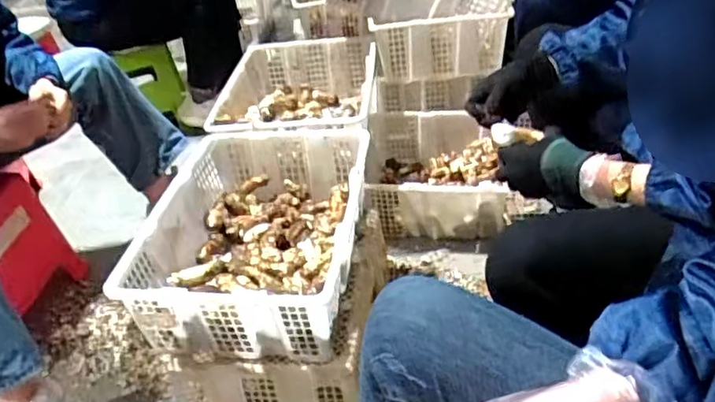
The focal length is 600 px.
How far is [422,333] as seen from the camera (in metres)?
0.543

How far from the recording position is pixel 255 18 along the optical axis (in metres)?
2.586

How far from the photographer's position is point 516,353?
1.706 ft

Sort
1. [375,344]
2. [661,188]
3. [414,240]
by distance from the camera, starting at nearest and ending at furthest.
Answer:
[375,344], [661,188], [414,240]

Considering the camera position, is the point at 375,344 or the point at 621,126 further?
the point at 621,126

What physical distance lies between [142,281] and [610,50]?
81.4 centimetres

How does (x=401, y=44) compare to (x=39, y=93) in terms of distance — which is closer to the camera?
(x=39, y=93)

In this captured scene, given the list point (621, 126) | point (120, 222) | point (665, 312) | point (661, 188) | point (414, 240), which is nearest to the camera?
point (665, 312)

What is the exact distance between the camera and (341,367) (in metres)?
0.923

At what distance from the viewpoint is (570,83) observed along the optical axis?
0.905 meters

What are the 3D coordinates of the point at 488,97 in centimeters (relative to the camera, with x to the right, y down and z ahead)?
(19.5, -15.4, 89.1)

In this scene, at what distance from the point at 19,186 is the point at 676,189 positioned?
4.308ft

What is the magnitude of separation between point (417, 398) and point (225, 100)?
1.091m

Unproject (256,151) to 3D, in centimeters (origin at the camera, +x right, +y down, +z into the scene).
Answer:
(-20.8, -10.1, 123.3)

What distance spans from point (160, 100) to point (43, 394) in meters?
1.700

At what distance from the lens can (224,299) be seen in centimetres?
85.7

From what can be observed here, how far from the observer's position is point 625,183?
716 millimetres

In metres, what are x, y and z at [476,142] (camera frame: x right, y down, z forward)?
(0.298, -0.146, 1.495)

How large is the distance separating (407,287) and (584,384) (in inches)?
10.68

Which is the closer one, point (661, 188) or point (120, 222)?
point (661, 188)

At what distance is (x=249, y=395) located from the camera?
929 mm

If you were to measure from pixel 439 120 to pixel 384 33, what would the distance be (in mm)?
267

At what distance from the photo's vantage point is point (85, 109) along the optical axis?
1246mm
